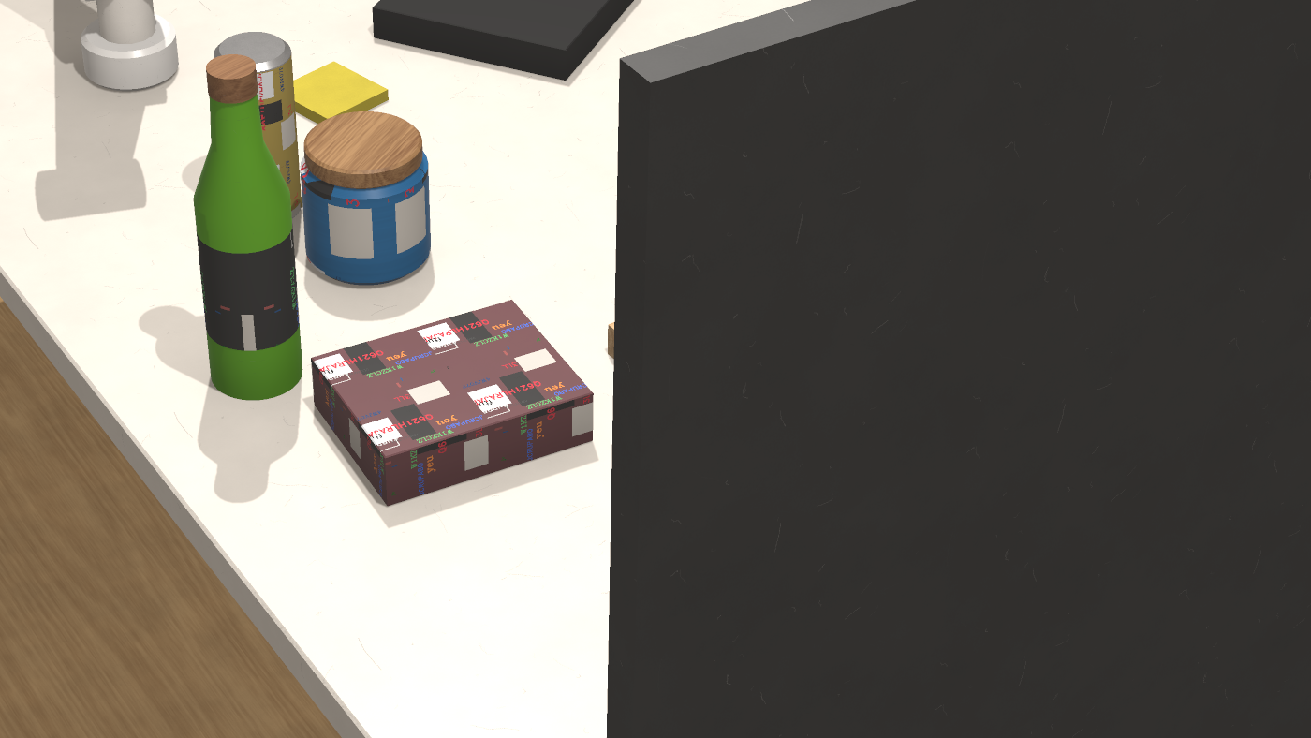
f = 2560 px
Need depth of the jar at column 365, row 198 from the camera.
1.72 m

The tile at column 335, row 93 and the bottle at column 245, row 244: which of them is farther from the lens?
the tile

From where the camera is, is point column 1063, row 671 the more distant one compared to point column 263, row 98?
no

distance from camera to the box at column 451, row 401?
1.60 m

